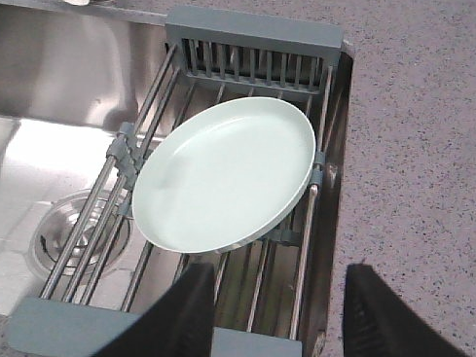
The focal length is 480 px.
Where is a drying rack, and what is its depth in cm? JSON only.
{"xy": [249, 48], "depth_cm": 53.2}
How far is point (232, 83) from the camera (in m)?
0.57
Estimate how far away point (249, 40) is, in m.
0.53
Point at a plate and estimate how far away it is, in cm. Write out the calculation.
Position in the image: (226, 175)
Edge pixels: (143, 236), (308, 118)
Size in pixels = √((308 - 143)² + (236 - 118)²) = 203 px
Physical size ≈ 17.9 cm
Distance from the camera = focal length · physical size / size in pixels = 480 · 17.9 / 203 = 42.3 cm
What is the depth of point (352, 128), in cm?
44.1
